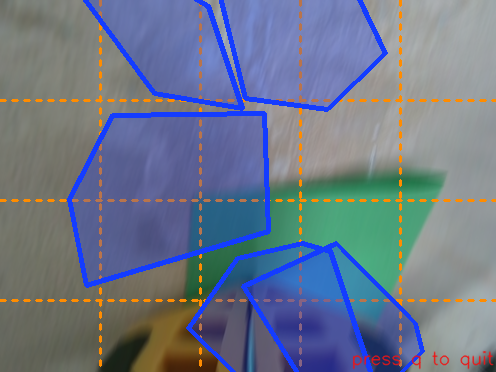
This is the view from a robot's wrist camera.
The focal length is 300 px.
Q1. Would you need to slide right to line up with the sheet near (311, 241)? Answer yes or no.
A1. Yes.

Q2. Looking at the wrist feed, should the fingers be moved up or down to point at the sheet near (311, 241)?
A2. up

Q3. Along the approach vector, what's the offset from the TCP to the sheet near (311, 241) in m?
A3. 0.008

